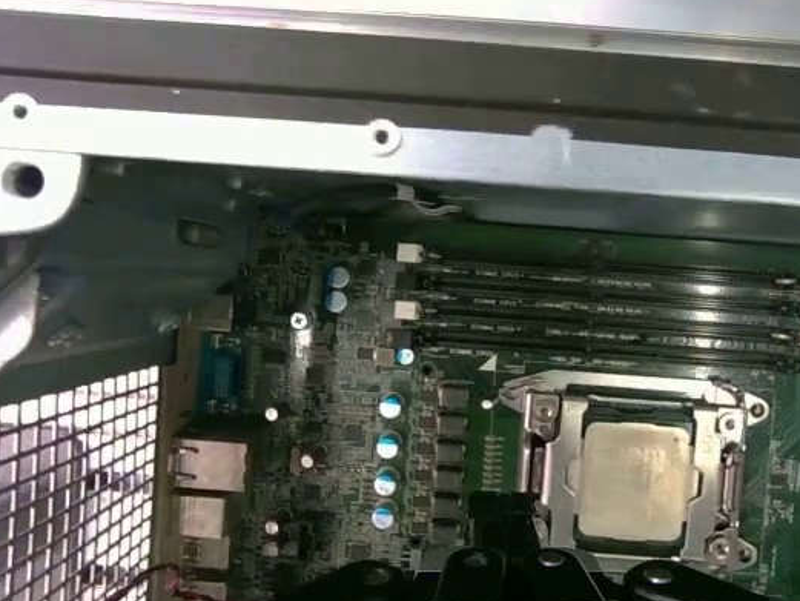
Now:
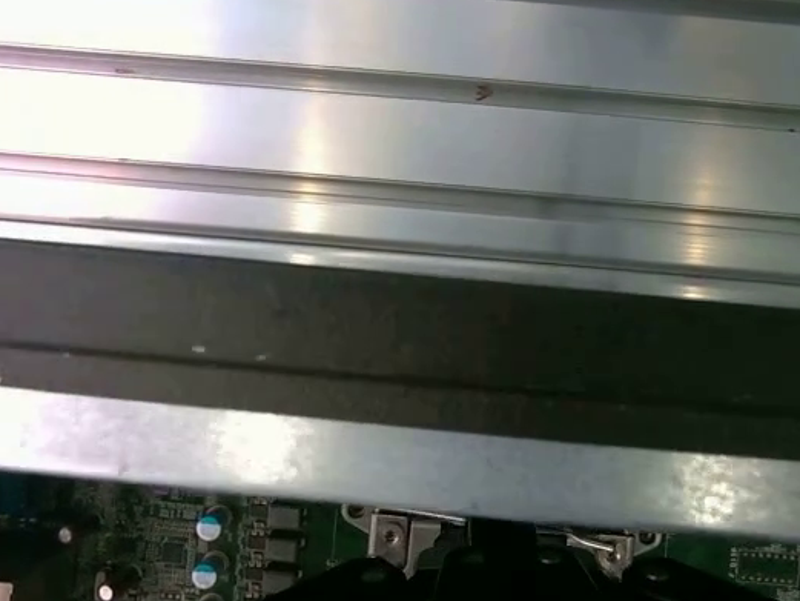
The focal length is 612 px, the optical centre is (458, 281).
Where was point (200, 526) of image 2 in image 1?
[382, 406]
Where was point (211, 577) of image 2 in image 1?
[393, 448]
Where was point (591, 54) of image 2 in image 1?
[693, 5]
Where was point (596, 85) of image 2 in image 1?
[697, 32]
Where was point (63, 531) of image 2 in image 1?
[269, 410]
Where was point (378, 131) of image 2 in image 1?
hidden
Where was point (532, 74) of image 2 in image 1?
[641, 23]
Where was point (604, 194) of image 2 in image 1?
hidden
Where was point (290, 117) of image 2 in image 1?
hidden
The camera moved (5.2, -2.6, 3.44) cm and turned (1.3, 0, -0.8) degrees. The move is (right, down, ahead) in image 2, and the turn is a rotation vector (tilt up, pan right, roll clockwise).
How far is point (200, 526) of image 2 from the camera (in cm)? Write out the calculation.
In image 1: (382, 406)
Lens distortion: small
With the camera's turn undone = (382, 406) rotated by (-1.3, 0, 0.8) degrees = (380, 419)
Shift in x = 380 − 200 = 180 px
Pixels from centre = 380 − 458 = -78 px
Depth = (focal length × move right − pixels from centre × move ahead) ÷ shift = (612 × 5.2 − (-78) × 3.44) ÷ 180 = (3182.4 − (-268.32)) ÷ 180 = 3450.72 ÷ 180 = 19.2 cm
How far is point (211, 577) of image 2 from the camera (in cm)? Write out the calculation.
In image 1: (393, 448)
Lens distortion: small
With the camera's turn undone = (393, 448) rotated by (-1.3, 0, 0.8) degrees = (390, 462)
Shift in x = 390 − 211 = 179 px
Pixels from centre = 390 − 458 = -68 px
Depth = (focal length × move right − pixels from centre × move ahead) ÷ shift = (612 × 5.2 − (-68) × 3.44) ÷ 179 = (3182.4 − (-233.92)) ÷ 179 = 3416.32 ÷ 179 = 19.1 cm
